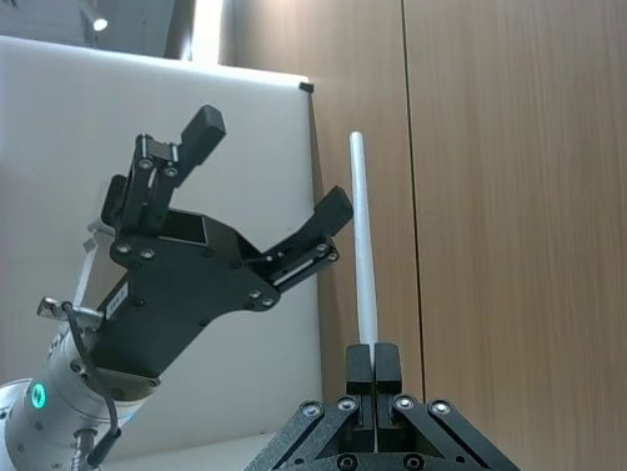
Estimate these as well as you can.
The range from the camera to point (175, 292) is 237 millimeters.
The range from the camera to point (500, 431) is 497 millimeters.
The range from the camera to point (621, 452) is 368 millimeters.
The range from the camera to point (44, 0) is 2831 millimeters.
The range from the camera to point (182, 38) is 2792 millimeters.
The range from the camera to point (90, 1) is 2837 millimeters.
